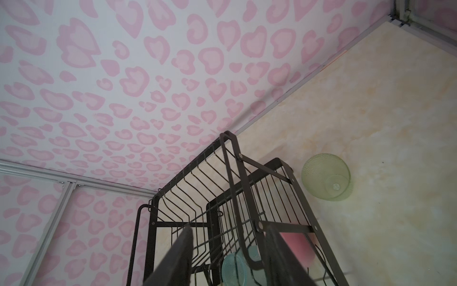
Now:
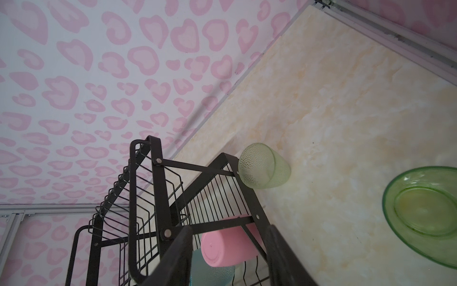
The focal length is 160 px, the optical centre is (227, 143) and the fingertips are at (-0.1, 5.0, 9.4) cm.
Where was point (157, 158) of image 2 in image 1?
[239, 153]
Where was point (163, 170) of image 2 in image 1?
[243, 165]
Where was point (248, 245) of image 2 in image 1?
[309, 253]
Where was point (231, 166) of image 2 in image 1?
[287, 173]
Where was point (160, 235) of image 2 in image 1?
[255, 225]
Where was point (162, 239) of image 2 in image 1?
[258, 230]
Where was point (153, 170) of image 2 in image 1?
[237, 163]
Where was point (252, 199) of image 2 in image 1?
[307, 209]
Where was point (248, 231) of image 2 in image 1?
[310, 240]
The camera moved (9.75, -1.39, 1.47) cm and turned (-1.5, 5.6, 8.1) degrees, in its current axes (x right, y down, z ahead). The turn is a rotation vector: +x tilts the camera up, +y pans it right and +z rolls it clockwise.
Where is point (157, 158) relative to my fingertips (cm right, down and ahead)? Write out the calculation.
Match in image 1: (239, 153)
Lens distortion: small
Corrected for the turn = (239, 153) rotated by (1.5, -5.6, -8.1) degrees = (224, 148)
Disparity in x = 224 - 157 = 67 px
Pixels from centre = 224 - 227 = -3 px
Depth = (focal length * move right - pixels from centre * move ahead) / disparity = (160 * 9.75 - (-3) * 1.47) / 67 = (1560 - (-4.41)) / 67 = 1564.41 / 67 = 23.3 cm
Right of the camera = (x - centre x) * depth / focal length = (157 - 227) * 23.3 / 160 = -10.2 cm
Down from the camera = (y - centre y) * depth / focal length = (158 - 143) * 23.3 / 160 = 2.2 cm
From the fingertips = (right, down, depth) - fingertips = (-10.2, 2.2, 23.3) - (-0.1, 5.0, 9.4) = (-10.1, -2.8, 13.9) cm
If I closed now, would that point be between the fingertips? no
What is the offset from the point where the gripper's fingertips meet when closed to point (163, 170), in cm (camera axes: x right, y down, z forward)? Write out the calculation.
Match in image 1: (243, 165)
Lens distortion: small
Corrected for the turn = (243, 165) rotated by (1.5, -5.6, -8.1) degrees = (230, 159)
Disparity in x = 230 - 163 = 67 px
Pixels from centre = 230 - 227 = 3 px
Depth = (focal length * move right - pixels from centre * move ahead) / disparity = (160 * 9.75 - 3 * 1.47) / 67 = (1560 - 4.41) / 67 = 1555.59 / 67 = 23.2 cm
Right of the camera: about -9.3 cm
Down from the camera: about 3.6 cm
From the fingertips = (right, down, depth) - fingertips = (-9.3, 3.6, 23.2) - (-0.1, 5.0, 9.4) = (-9.2, -1.4, 13.8) cm
If I closed now, would that point be between the fingertips? no
